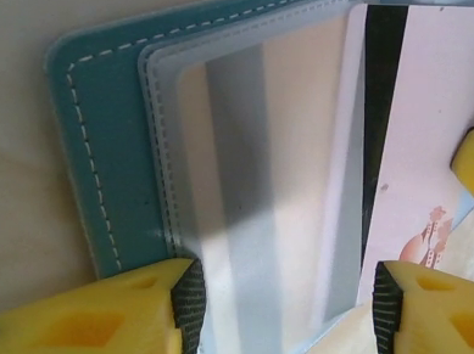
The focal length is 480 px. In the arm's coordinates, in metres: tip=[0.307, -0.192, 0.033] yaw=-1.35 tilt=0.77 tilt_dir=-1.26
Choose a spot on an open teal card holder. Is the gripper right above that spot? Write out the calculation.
Open teal card holder: at (103, 117)
Where the gripper would land: (245, 250)
Error right in the picture ≈ -0.025 m
Error up in the picture ≈ 0.037 m
Picture right, in the arm's axes = (cos(yaw), sin(yaw)) = (cos(-1.35), sin(-1.35)) = (0.219, -0.976)
Picture up, in the arm's axes = (-sin(yaw), cos(yaw)) = (0.976, 0.219)
Move = error right × picture right + error up × picture up = -0.025 × (0.219, -0.976) + 0.037 × (0.976, 0.219) = (0.031, 0.033) m
Target = tip + move = (0.307, -0.192) + (0.031, 0.033) = (0.338, -0.159) m
Length of the move = √(0.031² + 0.033²) = 0.045 m
Lined up (within 0.02 m)? 0.045 ≥ 0.02, so no
